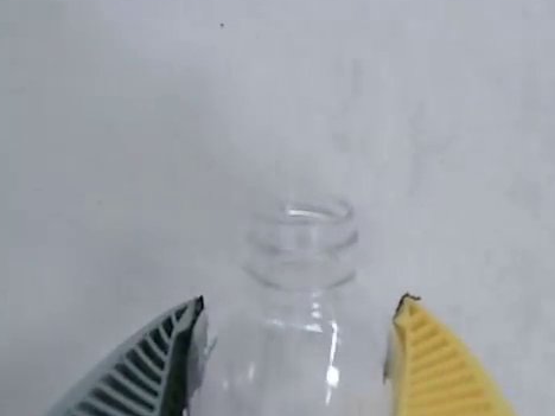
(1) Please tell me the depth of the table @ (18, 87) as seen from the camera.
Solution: 6.6in.
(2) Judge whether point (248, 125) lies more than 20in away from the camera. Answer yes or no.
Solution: No.
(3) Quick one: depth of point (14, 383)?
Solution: 6.5in.
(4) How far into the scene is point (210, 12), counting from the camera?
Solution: 6.4in.
